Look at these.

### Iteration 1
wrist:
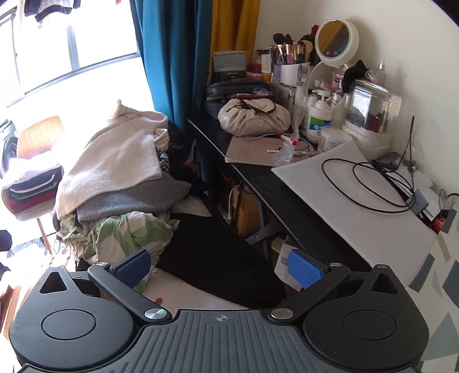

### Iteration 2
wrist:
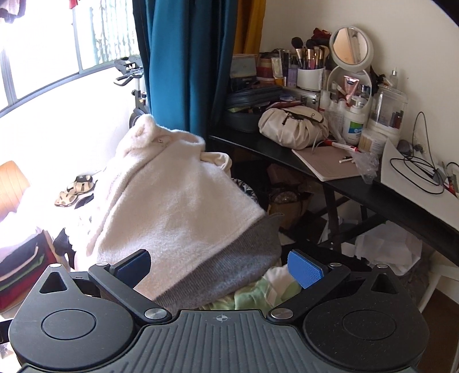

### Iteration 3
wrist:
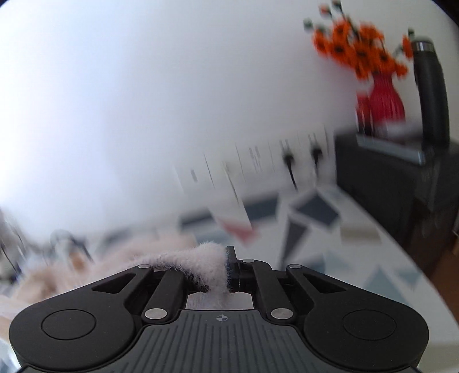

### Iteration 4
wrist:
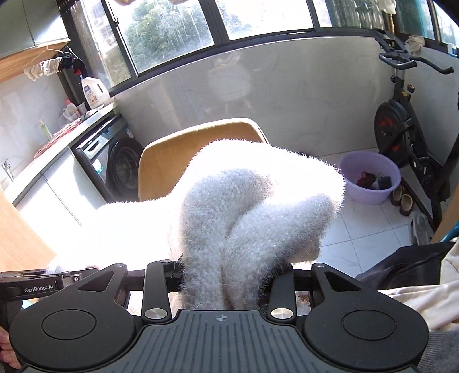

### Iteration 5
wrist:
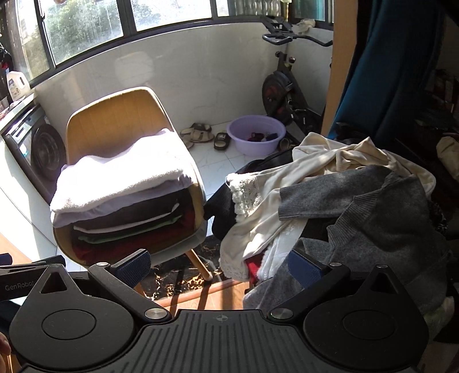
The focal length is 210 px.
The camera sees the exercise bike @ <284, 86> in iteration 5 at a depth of 137.6 cm.
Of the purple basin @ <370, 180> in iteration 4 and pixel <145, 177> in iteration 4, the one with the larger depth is the purple basin @ <370, 180> in iteration 4.
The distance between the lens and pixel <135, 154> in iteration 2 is 47.2 cm.
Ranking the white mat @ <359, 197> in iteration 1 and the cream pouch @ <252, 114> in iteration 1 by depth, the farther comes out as the cream pouch.
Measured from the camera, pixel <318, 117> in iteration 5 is 124.4 cm away.
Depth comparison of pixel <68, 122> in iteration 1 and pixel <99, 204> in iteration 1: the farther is pixel <68, 122> in iteration 1.
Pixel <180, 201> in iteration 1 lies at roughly 71.3 cm from the camera.
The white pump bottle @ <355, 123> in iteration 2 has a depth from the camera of 63.6 cm.
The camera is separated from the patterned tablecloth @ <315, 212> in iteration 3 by 46.9 cm.
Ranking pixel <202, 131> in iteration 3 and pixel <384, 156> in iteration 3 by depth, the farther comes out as pixel <202, 131> in iteration 3.
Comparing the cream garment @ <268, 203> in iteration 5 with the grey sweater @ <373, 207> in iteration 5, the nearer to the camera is the grey sweater.
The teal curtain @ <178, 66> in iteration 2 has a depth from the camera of 57.1 cm.
